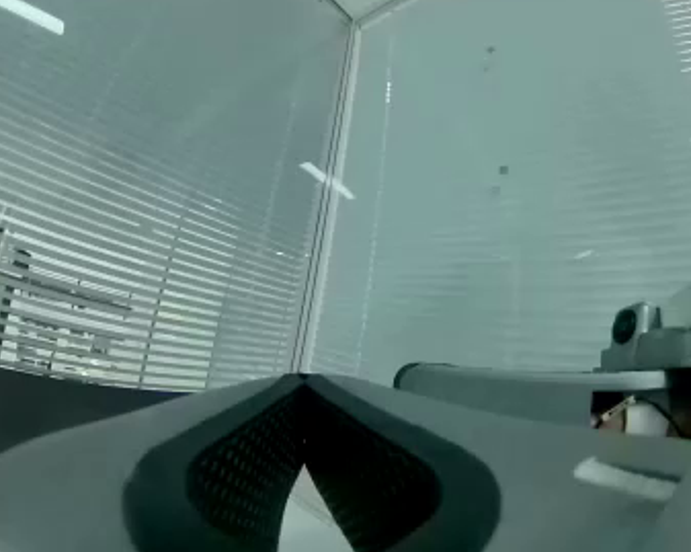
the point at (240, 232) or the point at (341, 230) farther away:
The point at (341, 230)
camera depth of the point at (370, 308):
29.3 inches
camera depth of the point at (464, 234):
25.1 inches
